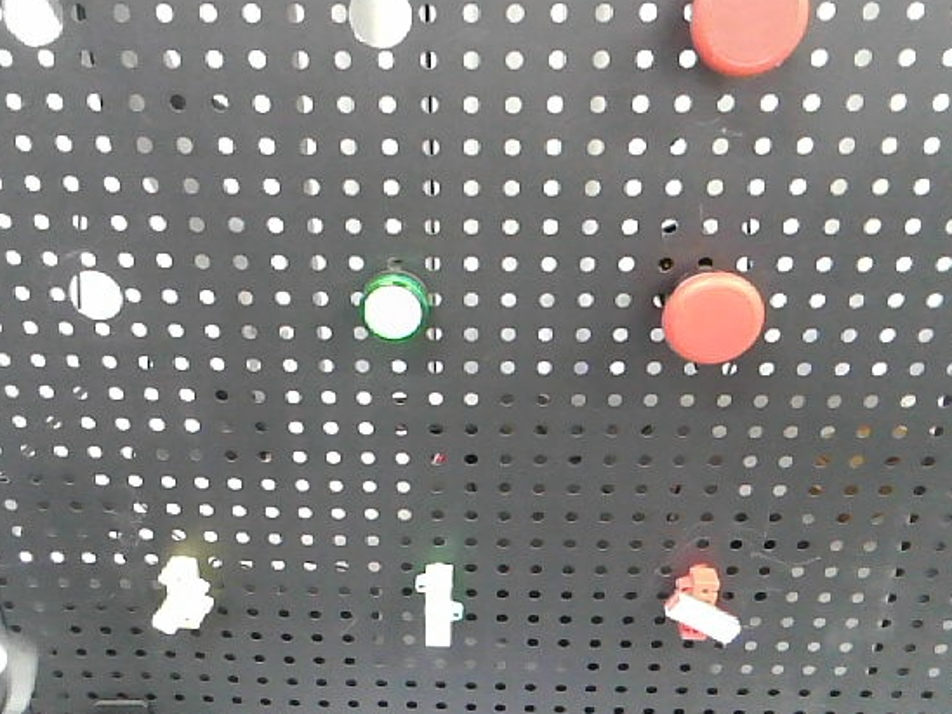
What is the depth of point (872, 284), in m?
0.351
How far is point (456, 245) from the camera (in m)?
0.347
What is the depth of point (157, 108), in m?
0.328
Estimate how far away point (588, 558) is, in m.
0.414
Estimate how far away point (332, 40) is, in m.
0.314
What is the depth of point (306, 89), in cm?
32.2
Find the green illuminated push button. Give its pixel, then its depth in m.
(395, 306), 0.346 m
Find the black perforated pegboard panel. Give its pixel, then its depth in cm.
(355, 377), 37.5 cm
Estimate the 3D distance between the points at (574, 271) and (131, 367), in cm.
19.9
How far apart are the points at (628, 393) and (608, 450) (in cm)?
3.0
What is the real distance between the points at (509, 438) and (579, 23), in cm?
17.5
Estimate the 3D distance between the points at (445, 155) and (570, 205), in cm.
5.3
